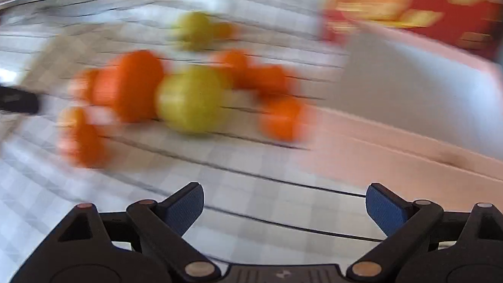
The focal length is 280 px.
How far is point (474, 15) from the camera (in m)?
0.28
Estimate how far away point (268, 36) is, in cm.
42.2
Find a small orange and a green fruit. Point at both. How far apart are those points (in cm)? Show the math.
Small orange: pixel (281, 122), depth ≈ 24.4 cm
Green fruit: pixel (190, 97), depth ≈ 22.3 cm
Offset across the image ≈ 7.7 cm
Depth offset = 24.4 - 22.3 = 2.1 cm
Distance = √(offset across the image² + depth offset²) = √(7.7² + 2.1²) = 8.0 cm
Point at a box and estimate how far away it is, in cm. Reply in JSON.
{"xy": [422, 117], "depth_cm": 29.2}
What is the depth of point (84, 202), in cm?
18.4
